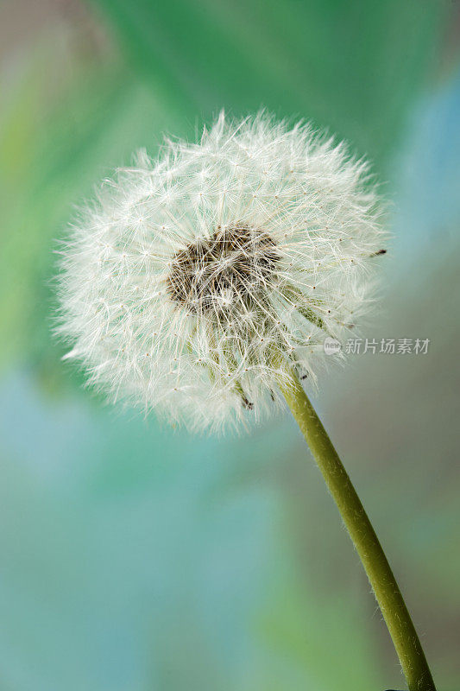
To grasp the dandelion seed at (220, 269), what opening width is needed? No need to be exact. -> 2 inches
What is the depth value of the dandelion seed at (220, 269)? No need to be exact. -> 4 inches
